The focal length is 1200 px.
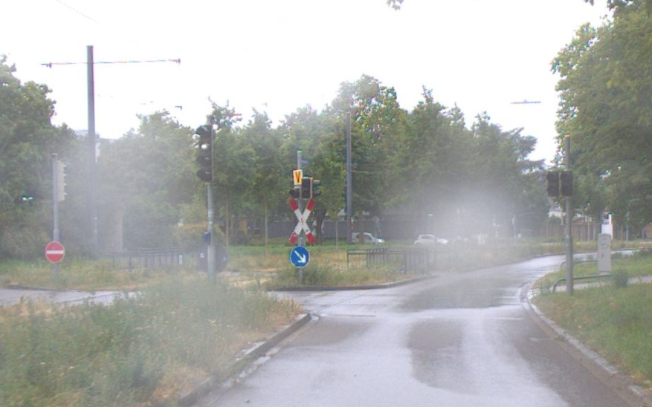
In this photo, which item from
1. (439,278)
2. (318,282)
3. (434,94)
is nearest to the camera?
(318,282)

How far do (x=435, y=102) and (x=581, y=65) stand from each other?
2375 centimetres

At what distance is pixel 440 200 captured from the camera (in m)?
53.8

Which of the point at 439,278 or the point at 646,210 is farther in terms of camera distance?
the point at 646,210

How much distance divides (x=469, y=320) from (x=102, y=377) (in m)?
12.9

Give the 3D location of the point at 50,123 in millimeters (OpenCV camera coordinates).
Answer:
(-13314, -3710, 60318)

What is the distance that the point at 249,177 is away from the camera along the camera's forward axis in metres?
56.9

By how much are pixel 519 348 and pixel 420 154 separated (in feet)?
120

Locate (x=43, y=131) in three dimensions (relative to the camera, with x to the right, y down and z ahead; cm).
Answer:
(-1352, -332, 5967)

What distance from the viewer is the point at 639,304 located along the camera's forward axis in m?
21.7

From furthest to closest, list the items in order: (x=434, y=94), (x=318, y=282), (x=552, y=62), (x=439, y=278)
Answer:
(x=552, y=62), (x=434, y=94), (x=439, y=278), (x=318, y=282)

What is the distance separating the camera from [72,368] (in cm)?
956

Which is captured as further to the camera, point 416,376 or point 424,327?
point 424,327

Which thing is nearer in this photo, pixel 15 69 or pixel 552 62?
pixel 15 69

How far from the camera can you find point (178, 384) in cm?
1141

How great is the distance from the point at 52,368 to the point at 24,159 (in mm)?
49086

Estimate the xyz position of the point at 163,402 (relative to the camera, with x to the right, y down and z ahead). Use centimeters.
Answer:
(-134, 158, 1010)

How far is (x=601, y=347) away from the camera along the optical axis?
15856 millimetres

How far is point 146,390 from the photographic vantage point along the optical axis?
10019mm

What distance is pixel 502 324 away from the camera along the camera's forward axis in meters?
21.4

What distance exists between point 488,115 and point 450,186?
14.3 metres

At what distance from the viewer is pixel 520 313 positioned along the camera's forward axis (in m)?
24.5

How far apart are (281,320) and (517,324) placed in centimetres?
447
